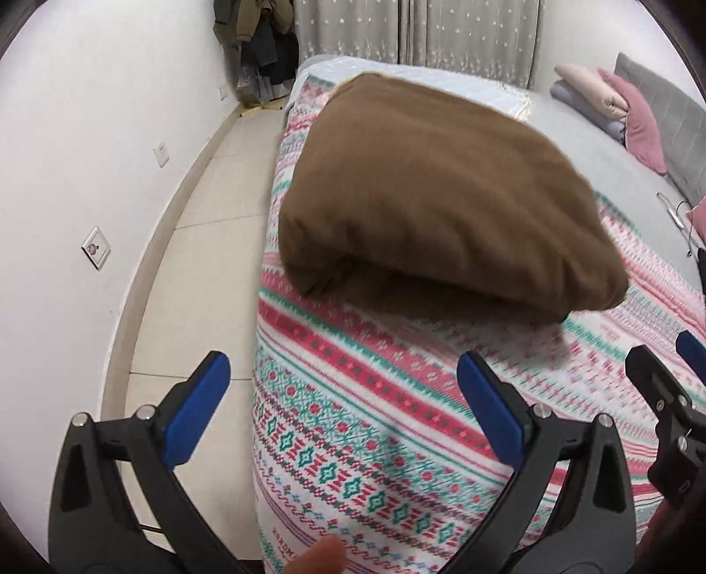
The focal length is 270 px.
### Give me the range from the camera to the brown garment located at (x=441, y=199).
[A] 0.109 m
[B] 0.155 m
[B] 0.155 m

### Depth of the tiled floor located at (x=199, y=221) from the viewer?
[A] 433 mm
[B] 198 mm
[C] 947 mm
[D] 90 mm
[C] 947 mm

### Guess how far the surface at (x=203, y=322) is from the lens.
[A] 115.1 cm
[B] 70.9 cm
[B] 70.9 cm

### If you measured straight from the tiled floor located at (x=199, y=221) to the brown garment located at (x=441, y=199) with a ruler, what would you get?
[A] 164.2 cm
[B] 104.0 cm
[B] 104.0 cm

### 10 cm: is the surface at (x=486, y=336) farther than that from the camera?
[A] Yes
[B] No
[A] Yes

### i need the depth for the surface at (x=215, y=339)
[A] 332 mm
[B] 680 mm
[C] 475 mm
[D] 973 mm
[B] 680 mm

